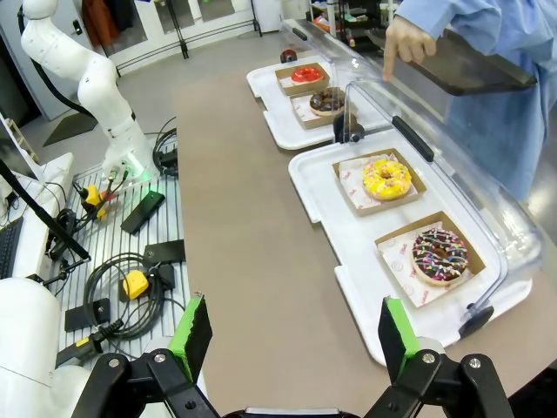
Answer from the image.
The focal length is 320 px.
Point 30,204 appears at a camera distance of 51.4 centimetres.
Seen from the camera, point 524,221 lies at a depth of 31.1 centimetres.
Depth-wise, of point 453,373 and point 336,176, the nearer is point 453,373.
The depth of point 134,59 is 362.6 centimetres.
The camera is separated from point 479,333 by 39.0 centimetres.
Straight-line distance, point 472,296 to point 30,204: 83.9 centimetres.
